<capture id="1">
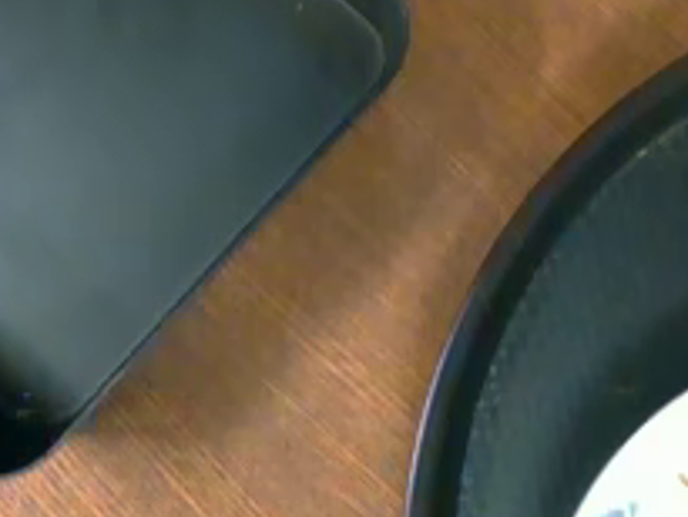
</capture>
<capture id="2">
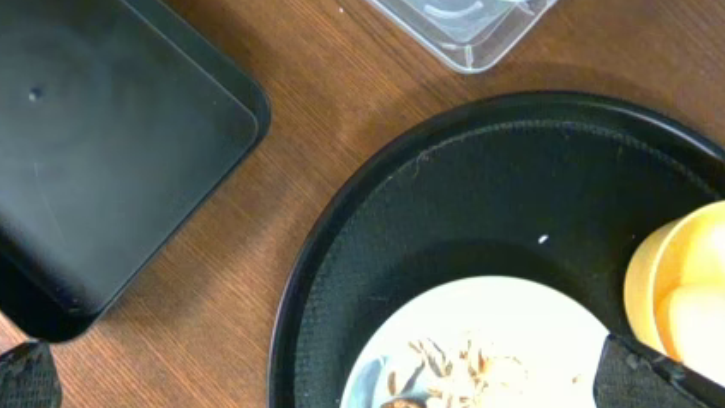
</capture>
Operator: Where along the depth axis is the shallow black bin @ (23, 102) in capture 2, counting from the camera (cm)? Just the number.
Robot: 33.5
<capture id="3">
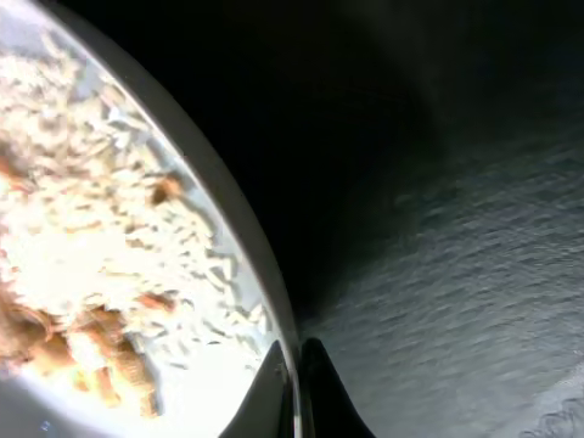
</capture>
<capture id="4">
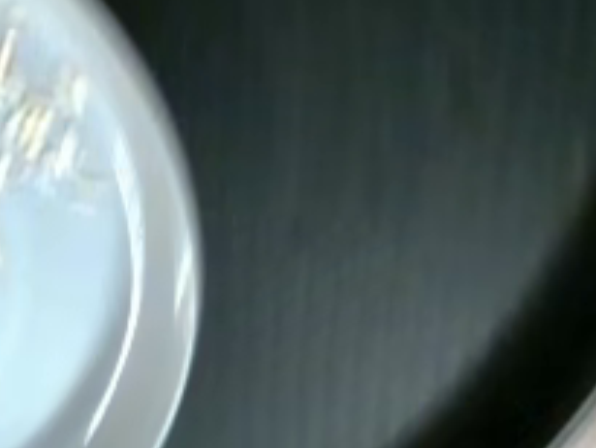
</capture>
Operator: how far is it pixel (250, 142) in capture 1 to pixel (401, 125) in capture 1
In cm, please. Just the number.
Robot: 4.9
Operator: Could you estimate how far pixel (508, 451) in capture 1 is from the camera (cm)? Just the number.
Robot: 34.9
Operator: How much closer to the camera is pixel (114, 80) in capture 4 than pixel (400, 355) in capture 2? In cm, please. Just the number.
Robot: 15.9
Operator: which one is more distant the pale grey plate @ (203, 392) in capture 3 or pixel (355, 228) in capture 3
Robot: pale grey plate @ (203, 392) in capture 3
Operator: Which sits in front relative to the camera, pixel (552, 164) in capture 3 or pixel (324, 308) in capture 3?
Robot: pixel (552, 164) in capture 3
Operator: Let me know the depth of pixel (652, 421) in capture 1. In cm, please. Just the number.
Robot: 33.0
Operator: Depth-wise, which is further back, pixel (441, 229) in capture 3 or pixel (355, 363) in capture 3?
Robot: pixel (355, 363) in capture 3
